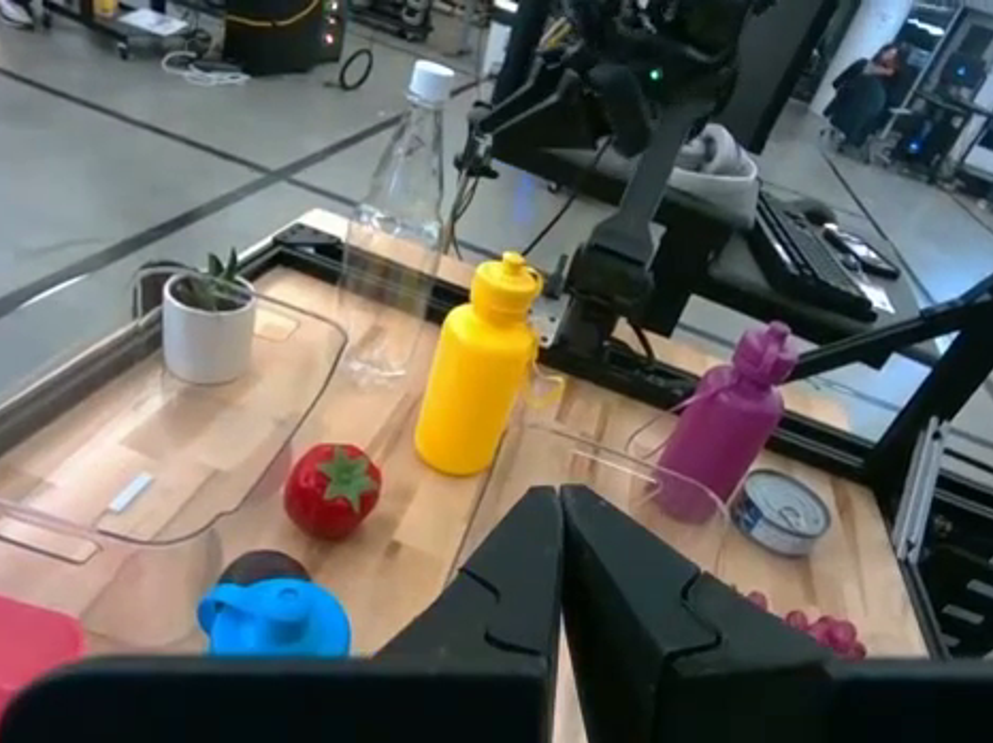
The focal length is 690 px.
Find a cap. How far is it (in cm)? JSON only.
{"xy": [275, 618], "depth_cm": 22.5}
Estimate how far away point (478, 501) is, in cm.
58.0
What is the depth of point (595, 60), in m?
0.539
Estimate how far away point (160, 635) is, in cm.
40.3
